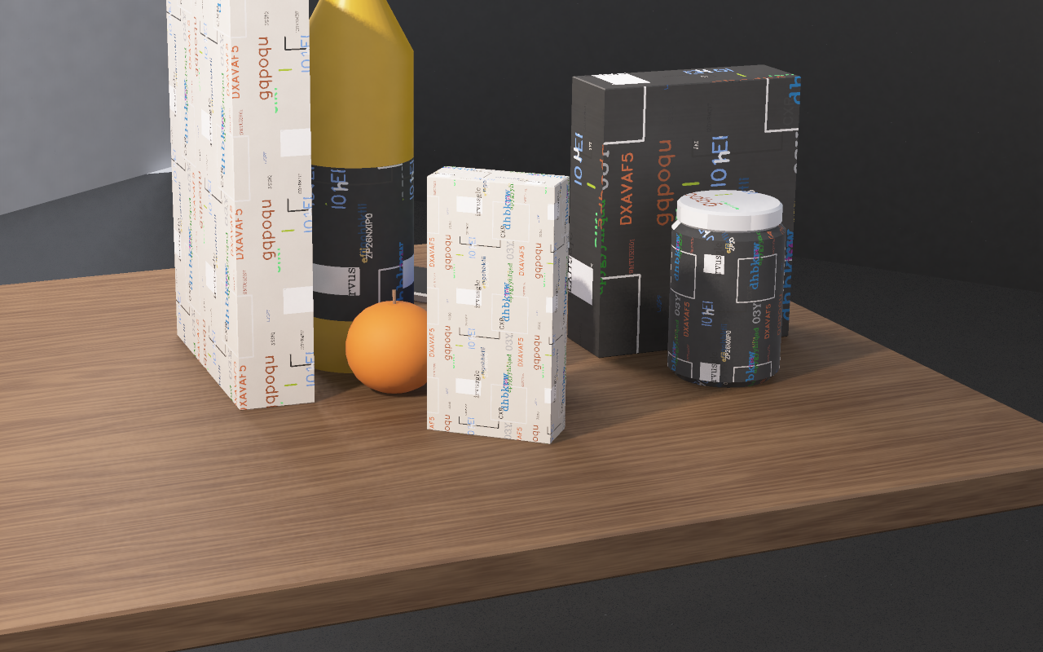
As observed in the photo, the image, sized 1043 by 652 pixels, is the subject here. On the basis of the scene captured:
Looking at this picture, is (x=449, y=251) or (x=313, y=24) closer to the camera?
(x=449, y=251)

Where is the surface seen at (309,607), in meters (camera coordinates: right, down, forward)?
(-0.121, 0.161, 1.251)

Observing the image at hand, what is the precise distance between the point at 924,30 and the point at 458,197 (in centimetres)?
383.3

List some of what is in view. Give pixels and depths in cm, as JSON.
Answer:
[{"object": "jar", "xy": [726, 288], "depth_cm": 157.5}]

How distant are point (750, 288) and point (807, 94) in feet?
12.43

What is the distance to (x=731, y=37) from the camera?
17.568ft

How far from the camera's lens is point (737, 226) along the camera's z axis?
1.56 metres

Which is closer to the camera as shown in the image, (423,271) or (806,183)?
(423,271)

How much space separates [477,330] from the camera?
147.1 cm

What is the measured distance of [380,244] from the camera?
1.60m

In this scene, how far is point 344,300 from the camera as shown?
1.61 meters

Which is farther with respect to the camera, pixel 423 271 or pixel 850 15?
pixel 850 15

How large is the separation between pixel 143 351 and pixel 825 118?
3790 millimetres

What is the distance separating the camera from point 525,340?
1.46m

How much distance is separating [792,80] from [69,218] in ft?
13.95

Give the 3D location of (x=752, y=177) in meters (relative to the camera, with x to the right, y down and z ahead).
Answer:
(0.177, -0.114, 1.678)

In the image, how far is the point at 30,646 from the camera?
3.893 feet

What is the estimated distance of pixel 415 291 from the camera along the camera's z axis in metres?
1.81
